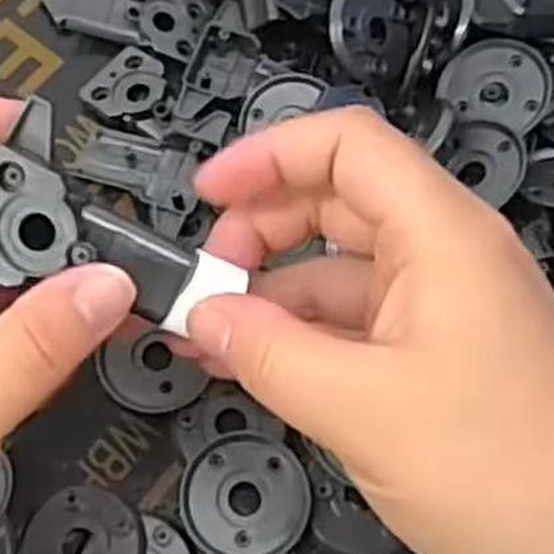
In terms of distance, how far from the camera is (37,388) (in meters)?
0.234

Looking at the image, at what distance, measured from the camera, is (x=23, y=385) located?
232 mm

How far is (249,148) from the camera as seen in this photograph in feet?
0.817

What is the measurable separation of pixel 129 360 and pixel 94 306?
0.112m

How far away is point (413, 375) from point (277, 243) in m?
0.066

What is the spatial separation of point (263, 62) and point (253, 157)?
159 mm

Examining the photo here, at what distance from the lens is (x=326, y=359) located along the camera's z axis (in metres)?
0.232

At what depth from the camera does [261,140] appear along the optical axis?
247 mm

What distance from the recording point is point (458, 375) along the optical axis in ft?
0.722

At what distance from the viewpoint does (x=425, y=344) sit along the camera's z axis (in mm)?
224

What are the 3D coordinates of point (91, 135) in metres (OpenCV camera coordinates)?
(-0.077, -0.059, 0.391)

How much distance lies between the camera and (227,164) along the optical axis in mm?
252

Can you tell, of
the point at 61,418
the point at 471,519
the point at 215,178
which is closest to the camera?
the point at 471,519

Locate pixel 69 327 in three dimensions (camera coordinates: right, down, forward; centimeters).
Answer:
(-5.2, 1.3, 23.9)

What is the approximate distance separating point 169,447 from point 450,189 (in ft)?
0.531

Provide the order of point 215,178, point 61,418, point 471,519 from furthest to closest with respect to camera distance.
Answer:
point 61,418, point 215,178, point 471,519

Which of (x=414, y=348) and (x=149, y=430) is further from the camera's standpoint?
(x=149, y=430)

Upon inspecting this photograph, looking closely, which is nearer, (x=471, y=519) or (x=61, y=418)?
(x=471, y=519)

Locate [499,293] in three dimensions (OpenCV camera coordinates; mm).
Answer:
(49, 3, 219)

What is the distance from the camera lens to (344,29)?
37.3cm

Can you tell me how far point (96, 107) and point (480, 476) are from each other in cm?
23.8

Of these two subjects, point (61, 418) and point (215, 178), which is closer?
point (215, 178)

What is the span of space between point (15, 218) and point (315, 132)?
0.080 m
